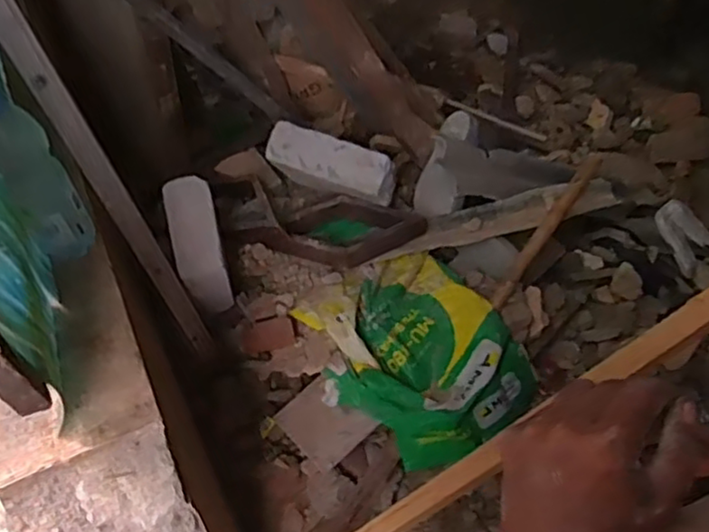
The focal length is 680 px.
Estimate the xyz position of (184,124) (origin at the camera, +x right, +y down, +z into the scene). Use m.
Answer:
(-0.333, -0.269, 1.402)

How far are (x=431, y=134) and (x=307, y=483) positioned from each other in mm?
724

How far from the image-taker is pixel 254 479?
127.1cm

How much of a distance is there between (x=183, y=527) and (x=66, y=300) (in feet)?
1.040

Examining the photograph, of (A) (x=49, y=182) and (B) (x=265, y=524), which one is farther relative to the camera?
(B) (x=265, y=524)

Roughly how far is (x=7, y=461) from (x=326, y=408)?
614 mm

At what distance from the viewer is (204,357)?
1.209 meters

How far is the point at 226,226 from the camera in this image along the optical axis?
1307 mm

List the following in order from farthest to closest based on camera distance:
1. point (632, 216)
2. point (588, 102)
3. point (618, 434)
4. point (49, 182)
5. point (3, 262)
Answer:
point (588, 102) > point (632, 216) > point (49, 182) > point (3, 262) > point (618, 434)

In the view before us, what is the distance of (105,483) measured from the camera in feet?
2.316

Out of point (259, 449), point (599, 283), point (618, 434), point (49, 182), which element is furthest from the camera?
point (599, 283)

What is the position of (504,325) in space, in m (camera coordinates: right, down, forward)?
(0.274, 0.111, 1.229)

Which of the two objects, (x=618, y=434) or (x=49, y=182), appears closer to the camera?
(x=618, y=434)

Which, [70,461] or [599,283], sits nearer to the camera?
[70,461]

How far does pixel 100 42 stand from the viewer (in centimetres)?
126.1

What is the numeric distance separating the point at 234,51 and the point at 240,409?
2.138ft

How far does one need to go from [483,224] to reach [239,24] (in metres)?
0.564

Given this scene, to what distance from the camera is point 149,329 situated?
107.9cm

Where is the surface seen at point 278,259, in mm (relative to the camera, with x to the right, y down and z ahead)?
(-137, -7, 1263)

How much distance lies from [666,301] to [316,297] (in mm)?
789

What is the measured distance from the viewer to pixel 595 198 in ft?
4.273

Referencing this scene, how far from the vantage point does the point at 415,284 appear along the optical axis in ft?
4.210

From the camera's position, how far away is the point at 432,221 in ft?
4.281
